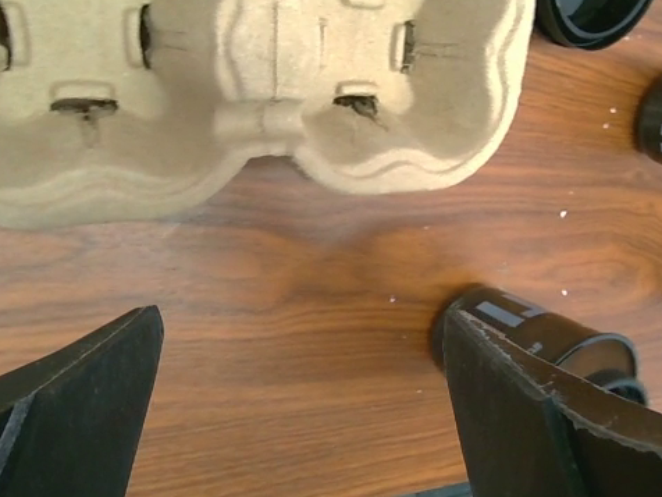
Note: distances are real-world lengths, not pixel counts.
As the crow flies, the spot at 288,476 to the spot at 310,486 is twenty-one millimetres.
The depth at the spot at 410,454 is three hundred eighty-three millimetres.
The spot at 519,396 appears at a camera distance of ninety-one millimetres.
